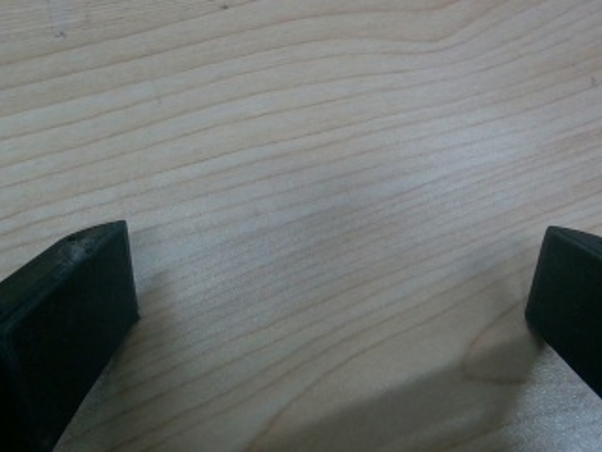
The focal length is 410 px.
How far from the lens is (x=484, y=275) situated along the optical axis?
3.99 inches

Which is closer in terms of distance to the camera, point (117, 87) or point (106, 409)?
point (106, 409)

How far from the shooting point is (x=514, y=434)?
0.087 meters

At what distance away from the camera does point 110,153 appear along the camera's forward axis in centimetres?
11.5

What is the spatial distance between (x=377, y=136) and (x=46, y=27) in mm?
116

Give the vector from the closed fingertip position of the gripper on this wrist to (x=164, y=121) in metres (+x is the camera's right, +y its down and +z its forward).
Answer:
(-0.048, -0.038, 0.006)

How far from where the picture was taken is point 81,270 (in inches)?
2.71

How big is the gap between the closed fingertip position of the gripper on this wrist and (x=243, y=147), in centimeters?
3.8

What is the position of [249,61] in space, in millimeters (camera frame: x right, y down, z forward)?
(-17, -53, 130)

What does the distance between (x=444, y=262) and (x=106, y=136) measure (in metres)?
0.100

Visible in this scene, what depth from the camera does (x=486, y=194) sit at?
4.38 inches

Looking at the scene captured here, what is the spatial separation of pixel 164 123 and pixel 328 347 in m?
0.079

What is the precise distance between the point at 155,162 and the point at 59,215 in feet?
0.094

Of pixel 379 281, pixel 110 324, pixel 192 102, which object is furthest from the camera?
pixel 192 102

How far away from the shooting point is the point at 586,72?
13.1 cm

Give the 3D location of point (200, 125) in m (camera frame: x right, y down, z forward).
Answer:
(-0.030, -0.030, 0.119)

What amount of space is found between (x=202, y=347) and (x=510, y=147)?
100 mm

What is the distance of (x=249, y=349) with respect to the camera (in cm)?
9.3

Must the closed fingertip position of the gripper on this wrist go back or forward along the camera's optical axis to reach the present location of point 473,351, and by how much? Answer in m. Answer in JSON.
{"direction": "back", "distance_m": 0.020}

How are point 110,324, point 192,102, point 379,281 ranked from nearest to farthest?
point 110,324 → point 379,281 → point 192,102

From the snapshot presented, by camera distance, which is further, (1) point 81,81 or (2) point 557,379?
(1) point 81,81

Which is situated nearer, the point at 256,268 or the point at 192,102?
the point at 256,268

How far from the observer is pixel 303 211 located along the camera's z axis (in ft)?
0.355

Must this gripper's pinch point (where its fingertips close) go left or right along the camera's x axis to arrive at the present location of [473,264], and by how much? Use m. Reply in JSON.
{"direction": "right", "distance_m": 0.036}

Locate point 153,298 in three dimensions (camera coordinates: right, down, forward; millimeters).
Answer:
(-36, 18, 98)

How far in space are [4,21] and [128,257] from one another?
113mm

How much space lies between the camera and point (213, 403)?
0.088m
